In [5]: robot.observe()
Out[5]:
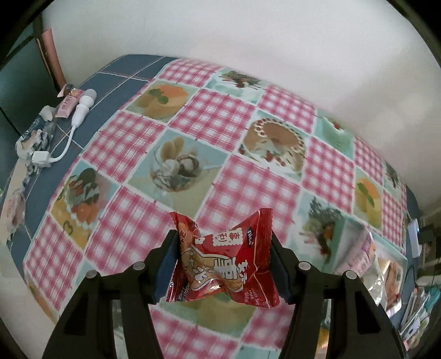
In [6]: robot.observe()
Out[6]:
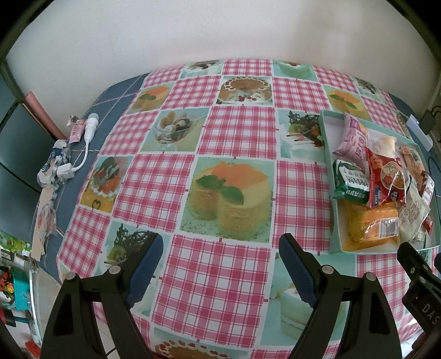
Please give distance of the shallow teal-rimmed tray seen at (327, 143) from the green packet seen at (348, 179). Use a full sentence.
From the shallow teal-rimmed tray seen at (327, 143) to the green packet seen at (348, 179) it is 7.6 centimeters.

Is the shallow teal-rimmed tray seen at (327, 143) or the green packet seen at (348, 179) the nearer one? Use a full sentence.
Comparing the shallow teal-rimmed tray seen at (327, 143) with the green packet seen at (348, 179), the nearer to the camera is the green packet.

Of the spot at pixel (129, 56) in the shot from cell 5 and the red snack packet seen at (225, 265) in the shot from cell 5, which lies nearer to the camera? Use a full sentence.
From the camera's viewpoint, the closer of the spot at pixel (129, 56) in the shot from cell 5 and the red snack packet seen at (225, 265) in the shot from cell 5 is the red snack packet seen at (225, 265) in the shot from cell 5.

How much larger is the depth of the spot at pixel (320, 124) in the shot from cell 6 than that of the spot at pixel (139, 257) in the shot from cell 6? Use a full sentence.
The camera's distance to the spot at pixel (320, 124) in the shot from cell 6 is greater than its distance to the spot at pixel (139, 257) in the shot from cell 6 by 16.3 centimeters.

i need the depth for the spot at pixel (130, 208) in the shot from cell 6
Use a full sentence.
The spot at pixel (130, 208) in the shot from cell 6 has a depth from the camera of 23.6 centimeters.

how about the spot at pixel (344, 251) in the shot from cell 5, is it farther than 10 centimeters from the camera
Yes.

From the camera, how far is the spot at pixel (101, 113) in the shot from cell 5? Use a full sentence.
The camera's distance to the spot at pixel (101, 113) in the shot from cell 5 comes out to 27.3 centimeters.

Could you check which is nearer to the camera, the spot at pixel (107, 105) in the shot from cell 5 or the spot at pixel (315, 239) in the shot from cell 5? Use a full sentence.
Looking at the spot at pixel (107, 105) in the shot from cell 5 and the spot at pixel (315, 239) in the shot from cell 5, what sits nearer the lens is the spot at pixel (315, 239) in the shot from cell 5.

